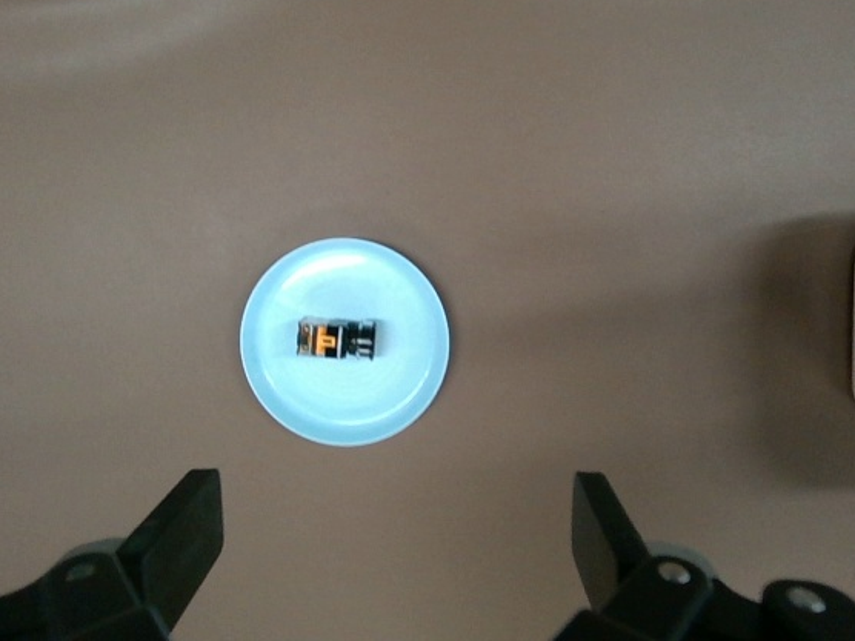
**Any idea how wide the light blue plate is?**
7.3 inches

